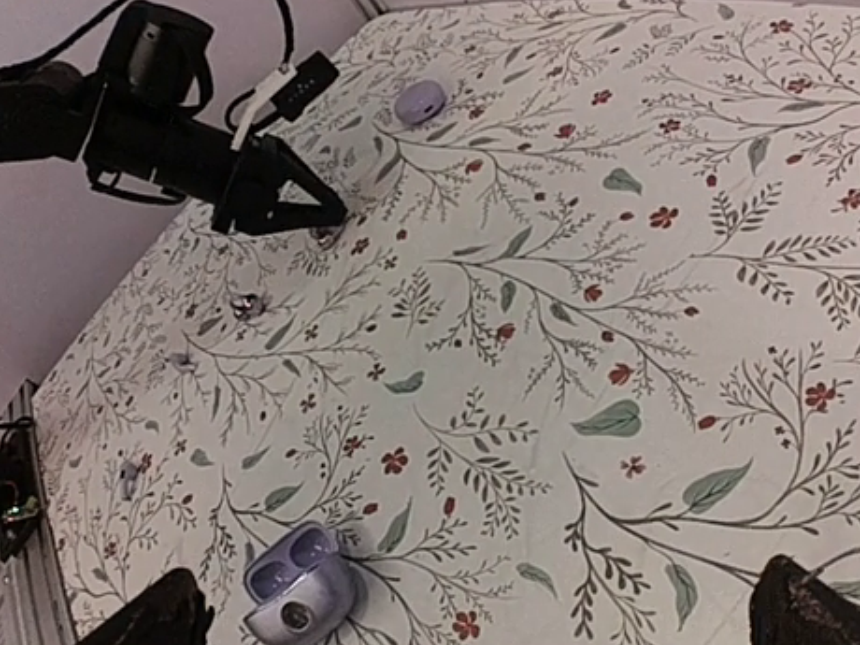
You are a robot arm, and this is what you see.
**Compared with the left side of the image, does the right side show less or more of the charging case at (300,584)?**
less

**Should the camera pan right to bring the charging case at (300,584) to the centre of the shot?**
no

